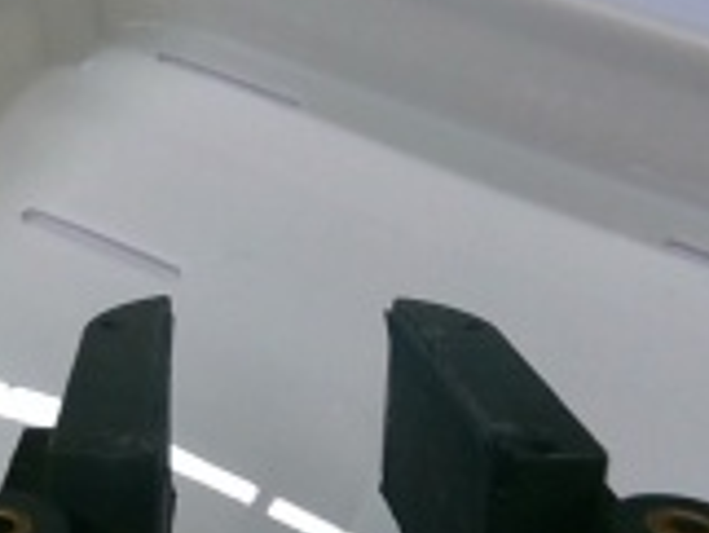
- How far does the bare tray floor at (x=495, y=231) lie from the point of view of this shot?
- That's 20.1 centimeters.
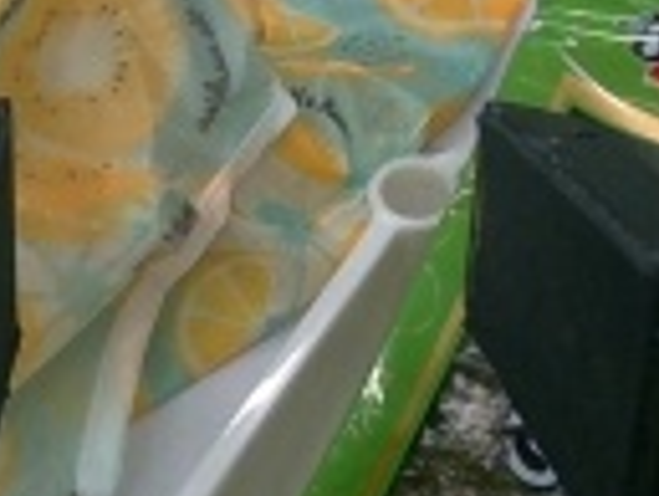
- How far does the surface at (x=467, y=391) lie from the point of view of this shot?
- That's 18.5 centimeters.
